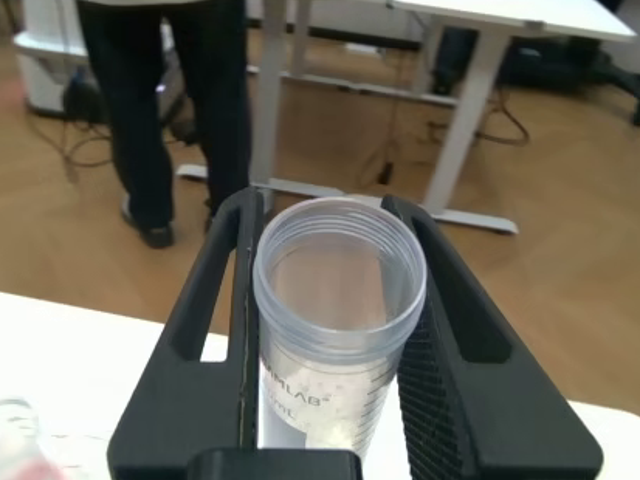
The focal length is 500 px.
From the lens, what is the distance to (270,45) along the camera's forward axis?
1.447 m

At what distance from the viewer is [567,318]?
151.4cm

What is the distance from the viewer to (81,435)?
0.328 meters

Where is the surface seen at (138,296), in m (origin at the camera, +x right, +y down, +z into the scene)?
(-0.490, 0.152, 1.325)

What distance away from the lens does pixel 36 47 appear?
175.8cm

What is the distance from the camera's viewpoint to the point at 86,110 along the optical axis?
73.81 inches

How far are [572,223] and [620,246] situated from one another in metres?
0.168

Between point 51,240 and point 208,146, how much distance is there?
22.81 inches

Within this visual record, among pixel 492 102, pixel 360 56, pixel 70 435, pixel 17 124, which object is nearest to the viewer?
pixel 70 435

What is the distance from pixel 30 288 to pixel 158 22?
2.534 feet

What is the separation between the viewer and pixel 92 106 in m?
1.862

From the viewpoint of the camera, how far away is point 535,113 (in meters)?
2.550

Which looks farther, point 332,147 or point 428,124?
point 428,124

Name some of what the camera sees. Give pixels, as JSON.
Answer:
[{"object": "upright clear test tube", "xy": [337, 321]}]

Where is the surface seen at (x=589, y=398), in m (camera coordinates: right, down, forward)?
(0.672, 0.397, 1.308)

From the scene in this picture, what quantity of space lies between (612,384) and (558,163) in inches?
44.84

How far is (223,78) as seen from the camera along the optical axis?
1.148 metres

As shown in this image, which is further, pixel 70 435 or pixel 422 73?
pixel 422 73
